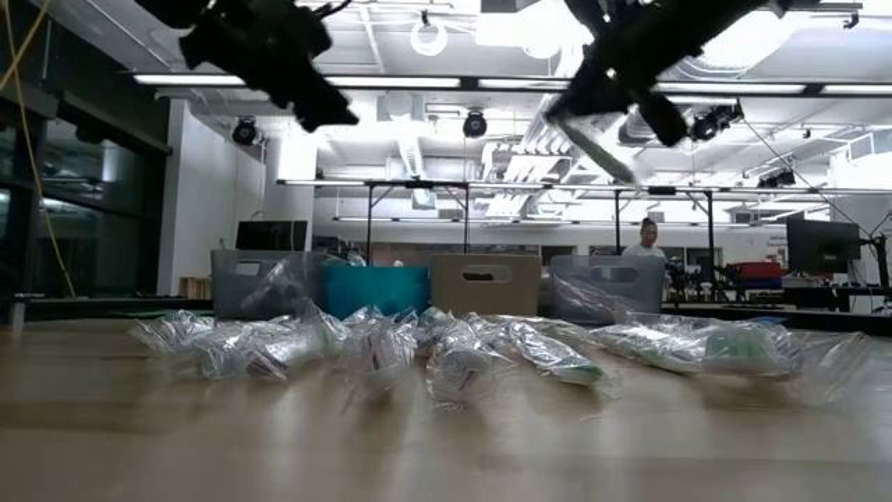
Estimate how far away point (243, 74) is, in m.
0.53
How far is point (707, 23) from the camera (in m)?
0.39
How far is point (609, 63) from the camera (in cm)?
42.4
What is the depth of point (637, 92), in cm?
45.5
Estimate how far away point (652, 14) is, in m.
0.40
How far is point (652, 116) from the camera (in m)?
0.47
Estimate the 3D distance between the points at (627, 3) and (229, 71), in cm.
44.8
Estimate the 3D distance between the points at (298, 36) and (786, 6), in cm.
47.8
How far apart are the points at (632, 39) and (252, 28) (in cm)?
36.2
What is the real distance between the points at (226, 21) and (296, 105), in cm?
11.9
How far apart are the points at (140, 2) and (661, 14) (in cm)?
55.2
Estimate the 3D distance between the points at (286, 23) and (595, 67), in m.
0.31
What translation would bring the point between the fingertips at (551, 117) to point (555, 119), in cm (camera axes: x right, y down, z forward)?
0.3, 0.4, -0.8
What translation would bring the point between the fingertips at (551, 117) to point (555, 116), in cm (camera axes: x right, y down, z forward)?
0.2, 0.1, -1.0
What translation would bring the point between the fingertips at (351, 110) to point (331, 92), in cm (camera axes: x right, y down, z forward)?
-1.7, -1.1, -2.8
